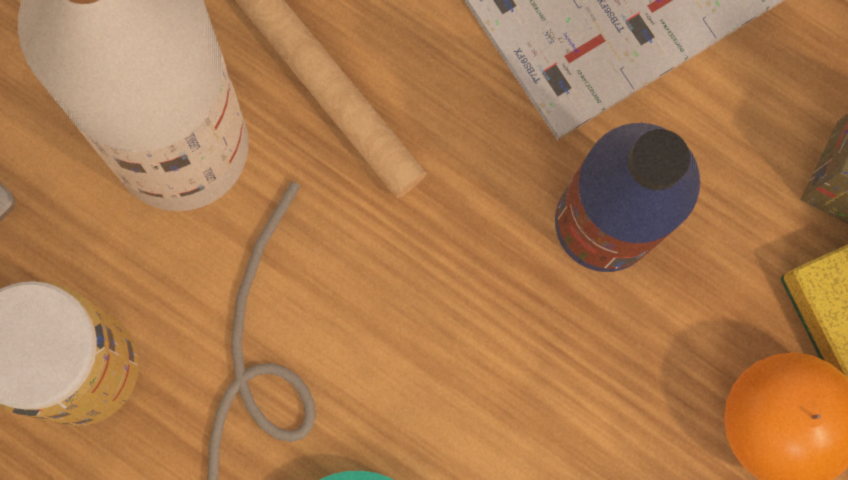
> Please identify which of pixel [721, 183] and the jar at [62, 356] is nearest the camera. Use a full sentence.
Between pixel [721, 183] and the jar at [62, 356], the one more in the foreground is the jar at [62, 356].
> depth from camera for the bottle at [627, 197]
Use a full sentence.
From the lens, the bottle at [627, 197] is about 73.4 cm away.
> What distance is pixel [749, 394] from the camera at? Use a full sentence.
Relative to the camera, pixel [749, 394] sits at a depth of 80.2 cm.
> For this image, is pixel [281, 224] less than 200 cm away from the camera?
Yes
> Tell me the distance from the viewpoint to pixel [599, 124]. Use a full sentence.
The distance between the lens and pixel [599, 124] is 88.9 cm.
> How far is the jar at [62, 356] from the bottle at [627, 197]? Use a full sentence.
A string stretched from the jar at [62, 356] to the bottle at [627, 197] would measure 31.0 cm.
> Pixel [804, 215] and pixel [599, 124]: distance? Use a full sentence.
The 3D distance between pixel [804, 215] and pixel [599, 124] comes to 14.4 cm.
